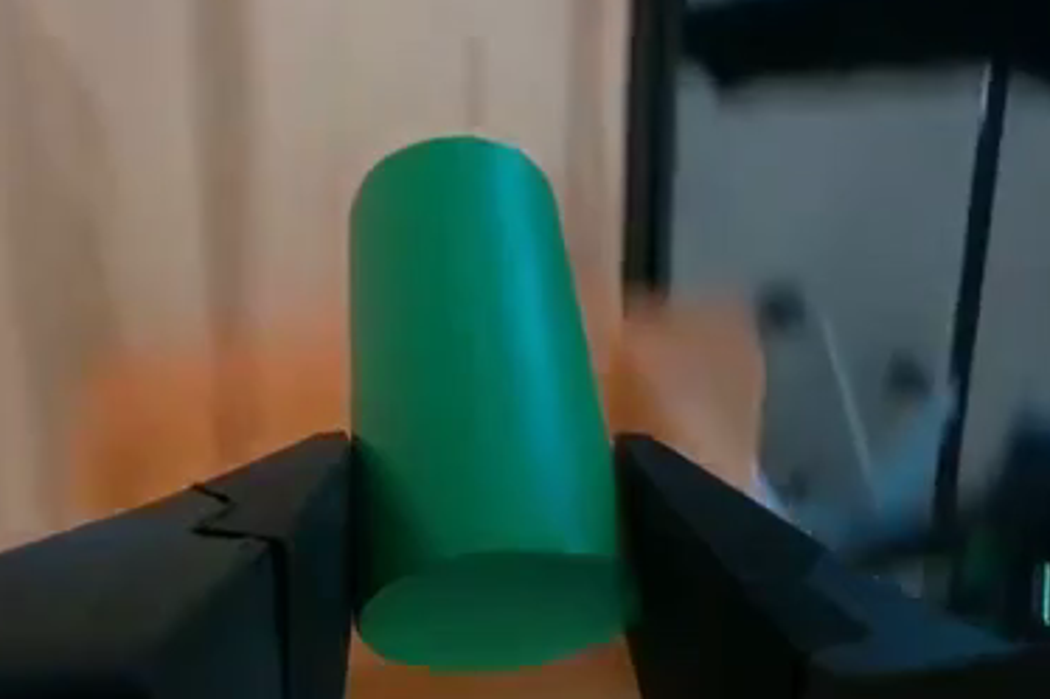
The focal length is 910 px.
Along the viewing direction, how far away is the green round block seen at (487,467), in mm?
Estimated at 87 mm.
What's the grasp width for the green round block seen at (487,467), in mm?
Roughly 26 mm.
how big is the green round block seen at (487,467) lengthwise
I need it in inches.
I'd put the green round block seen at (487,467) at 2.5 in.
